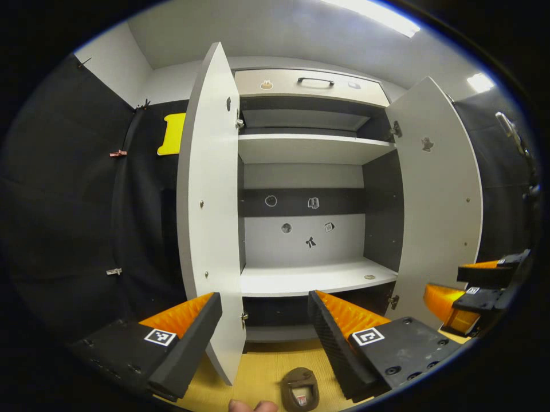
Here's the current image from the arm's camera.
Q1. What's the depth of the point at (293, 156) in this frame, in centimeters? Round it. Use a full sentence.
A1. Along the camera's viewing axis, the point at (293, 156) is 64 cm out.

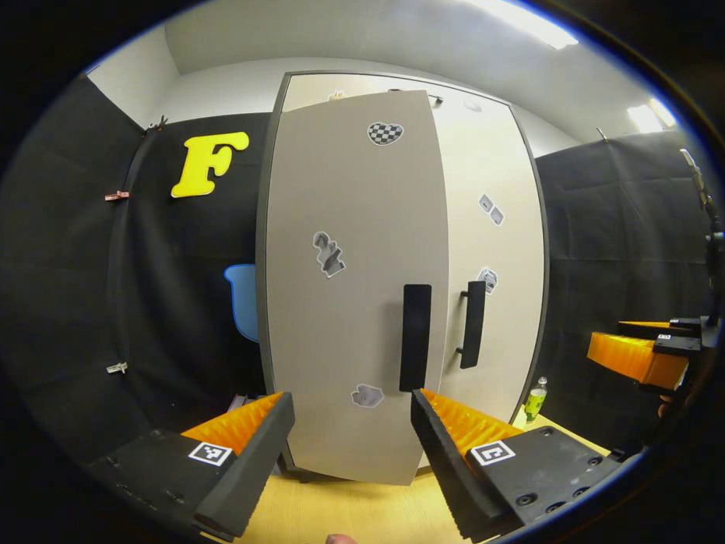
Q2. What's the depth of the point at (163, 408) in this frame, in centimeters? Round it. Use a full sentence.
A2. Along the camera's viewing axis, the point at (163, 408) is 61 cm out.

